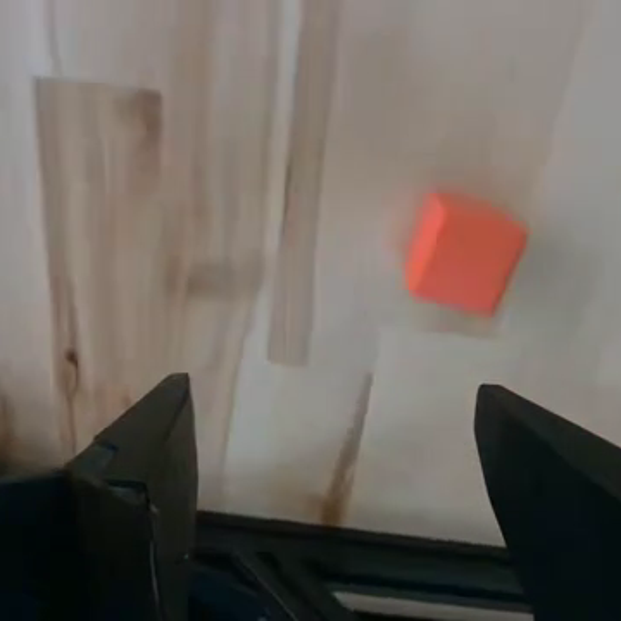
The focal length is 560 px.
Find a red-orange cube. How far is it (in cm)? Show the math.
Pixel: (470, 238)
Opposite edges: (414, 238), (513, 268)
Apparent size = √((513 - 414)² + (268 - 238)²) = 103 px
Physical size ≈ 3.4 cm
Distance from the camera = focal length · physical size / apparent size = 560 · 3.4 / 103 = 18.5 cm
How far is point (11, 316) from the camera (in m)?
0.219
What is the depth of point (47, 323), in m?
0.220
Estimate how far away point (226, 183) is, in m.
0.196
